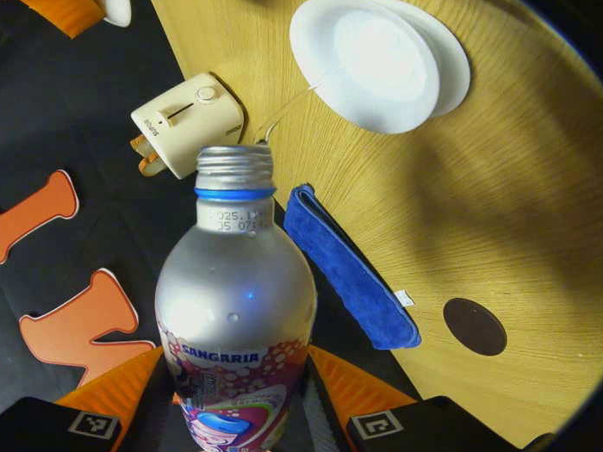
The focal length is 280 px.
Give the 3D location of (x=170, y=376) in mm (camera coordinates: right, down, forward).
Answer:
(-58, 82, 101)

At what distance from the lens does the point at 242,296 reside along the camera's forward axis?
0.081 m

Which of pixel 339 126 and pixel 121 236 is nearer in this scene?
pixel 339 126

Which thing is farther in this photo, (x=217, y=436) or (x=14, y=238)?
(x=14, y=238)

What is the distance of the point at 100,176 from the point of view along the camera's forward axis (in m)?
0.432

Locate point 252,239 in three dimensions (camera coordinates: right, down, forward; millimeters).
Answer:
(-16, 5, 90)

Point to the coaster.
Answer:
(475,326)

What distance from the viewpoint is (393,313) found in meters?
0.396

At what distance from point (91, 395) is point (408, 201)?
0.268 metres

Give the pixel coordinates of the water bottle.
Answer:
(235,302)

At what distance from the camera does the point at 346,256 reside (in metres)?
0.410

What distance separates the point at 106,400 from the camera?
0.063 metres

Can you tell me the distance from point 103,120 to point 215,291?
0.574m

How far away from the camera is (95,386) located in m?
0.068

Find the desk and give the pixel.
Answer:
[545,207]

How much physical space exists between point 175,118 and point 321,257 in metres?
0.359

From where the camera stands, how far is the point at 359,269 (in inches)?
15.81

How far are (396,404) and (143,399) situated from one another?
99 millimetres

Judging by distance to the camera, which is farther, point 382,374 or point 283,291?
point 382,374

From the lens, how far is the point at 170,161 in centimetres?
37.9
